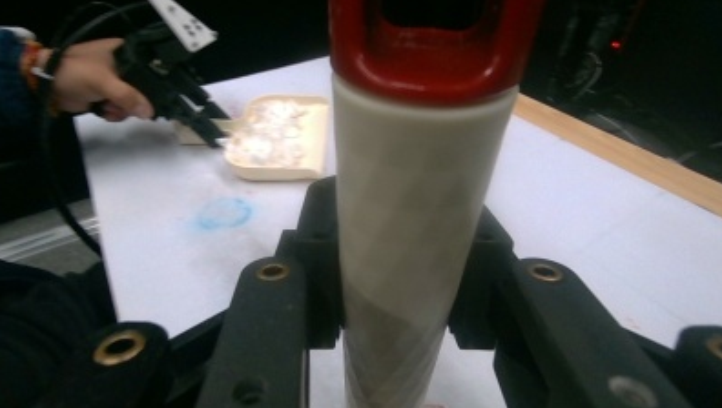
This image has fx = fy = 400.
(1) Depth of point (x=560, y=106) from the viewer in centimeters?
Solution: About 181 cm.
(2) Please report the distance between the lens and point (x=161, y=286). In centimeters, please.
Solution: About 31 cm.
(3) Give the 3D distance separating point (x=633, y=110) and point (x=166, y=243). In centimeters, please.
Solution: About 210 cm.
